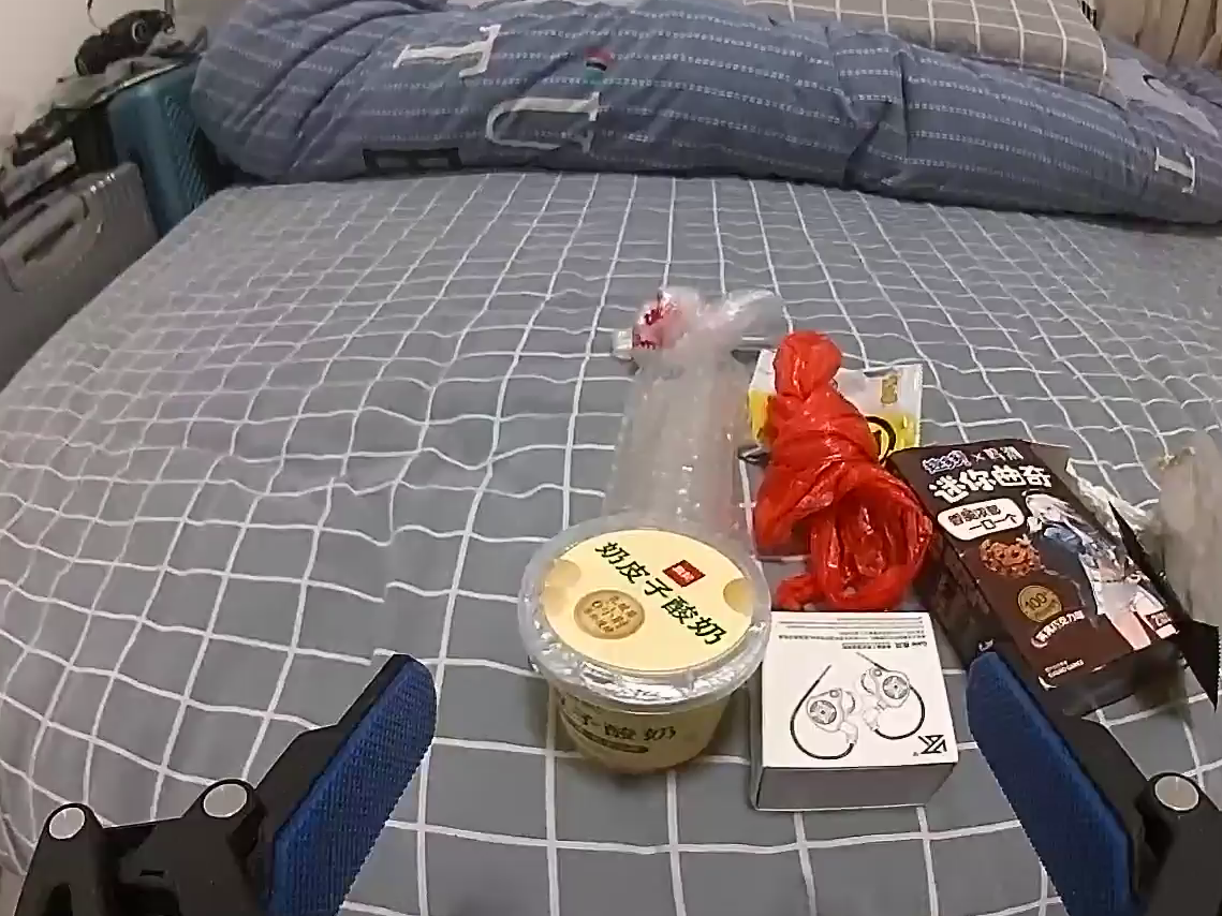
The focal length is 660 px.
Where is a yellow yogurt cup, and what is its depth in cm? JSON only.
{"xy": [647, 628], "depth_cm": 21.2}
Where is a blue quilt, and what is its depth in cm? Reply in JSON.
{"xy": [349, 65], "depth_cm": 73.1}
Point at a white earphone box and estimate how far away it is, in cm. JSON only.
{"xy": [855, 724], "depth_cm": 22.0}
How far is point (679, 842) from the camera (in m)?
0.218
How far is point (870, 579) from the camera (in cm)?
29.9
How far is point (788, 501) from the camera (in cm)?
31.8
